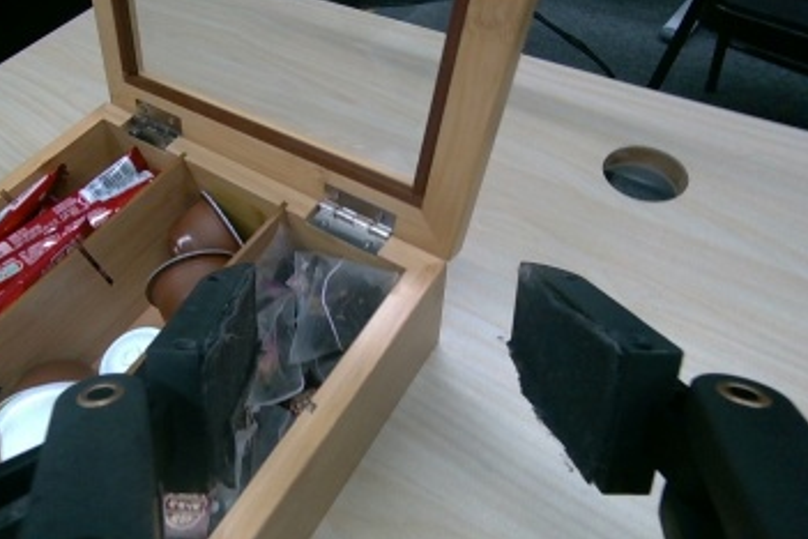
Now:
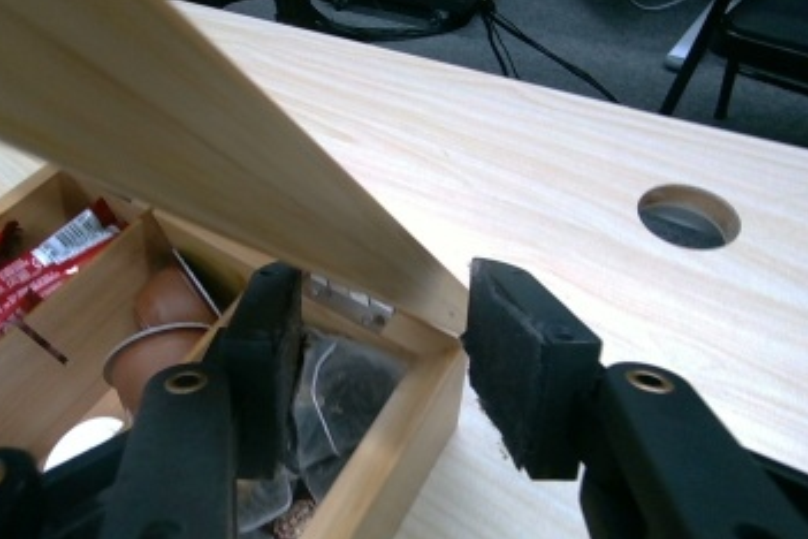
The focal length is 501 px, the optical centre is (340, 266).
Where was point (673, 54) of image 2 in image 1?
[668, 25]
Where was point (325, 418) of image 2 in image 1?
[333, 320]
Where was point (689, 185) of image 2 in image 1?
[649, 147]
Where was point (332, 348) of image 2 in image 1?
[336, 268]
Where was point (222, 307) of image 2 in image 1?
[243, 239]
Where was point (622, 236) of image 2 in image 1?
[588, 190]
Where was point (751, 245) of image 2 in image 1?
[695, 199]
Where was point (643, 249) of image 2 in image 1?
[605, 202]
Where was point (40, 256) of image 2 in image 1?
[86, 195]
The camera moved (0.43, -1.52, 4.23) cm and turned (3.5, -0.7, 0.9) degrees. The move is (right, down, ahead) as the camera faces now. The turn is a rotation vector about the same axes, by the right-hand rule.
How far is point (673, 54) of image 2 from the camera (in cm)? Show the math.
Same point in image 1: (668, 25)
Lens distortion: small
Corrected for the turn = (668, 25) rotated by (-3.5, 0.7, -0.9) degrees = (664, 55)
Parallax in x = 664 − 673 = -9 px, too small to triangulate
Depth by eye ≈ 134.2 cm
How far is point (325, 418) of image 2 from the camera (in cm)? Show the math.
Same point in image 1: (333, 320)
Lens distortion: small
Corrected for the turn = (333, 320) rotated by (-3.5, 0.7, -0.9) degrees = (340, 351)
Parallax in y = 351 − 418 = -67 px
Pixels from centre = 351 − 266 = 85 px
Depth = (focal length × move down − pixels from centre × move ahead) / parallax = (501 × (-1.52) − 85 × 4.23) / (-67) = (-761.52 − 359.55) / (-67) = -1121.07 / (-67) = 16.7 cm
